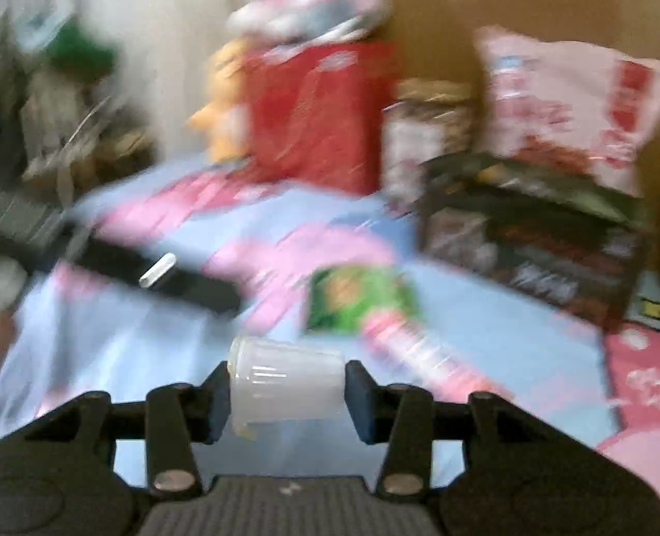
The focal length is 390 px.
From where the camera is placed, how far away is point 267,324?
0.258 meters

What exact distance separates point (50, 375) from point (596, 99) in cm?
54.7

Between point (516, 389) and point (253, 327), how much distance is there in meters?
0.173

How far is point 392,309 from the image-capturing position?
0.782 feet

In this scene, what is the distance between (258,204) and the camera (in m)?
0.454

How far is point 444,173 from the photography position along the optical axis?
0.973 feet

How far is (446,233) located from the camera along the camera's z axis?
1.028 feet

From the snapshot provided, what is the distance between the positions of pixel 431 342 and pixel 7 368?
298mm

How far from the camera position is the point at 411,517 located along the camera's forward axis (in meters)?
0.049

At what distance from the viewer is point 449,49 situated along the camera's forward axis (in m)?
0.433

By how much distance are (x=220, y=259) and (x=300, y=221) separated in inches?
4.20

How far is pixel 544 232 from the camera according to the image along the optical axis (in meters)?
0.252

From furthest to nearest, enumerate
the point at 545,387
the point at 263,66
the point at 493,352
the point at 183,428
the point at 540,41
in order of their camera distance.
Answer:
the point at 263,66, the point at 540,41, the point at 493,352, the point at 545,387, the point at 183,428

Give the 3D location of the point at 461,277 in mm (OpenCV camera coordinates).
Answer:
(109, 8, 306)

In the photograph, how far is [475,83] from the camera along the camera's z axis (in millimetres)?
432

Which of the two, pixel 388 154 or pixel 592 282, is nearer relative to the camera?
pixel 592 282

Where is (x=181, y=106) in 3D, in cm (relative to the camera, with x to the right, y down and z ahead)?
(-32.1, -36.4, 76.0)

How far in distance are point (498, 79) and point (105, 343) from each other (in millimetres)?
461

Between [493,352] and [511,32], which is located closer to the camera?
[493,352]

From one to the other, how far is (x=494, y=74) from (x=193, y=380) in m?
0.430

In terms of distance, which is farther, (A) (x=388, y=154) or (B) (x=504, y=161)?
(A) (x=388, y=154)

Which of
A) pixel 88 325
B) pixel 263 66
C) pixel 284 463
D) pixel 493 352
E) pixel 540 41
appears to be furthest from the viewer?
pixel 263 66

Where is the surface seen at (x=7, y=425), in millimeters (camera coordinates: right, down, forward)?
(-199, 99, 163)
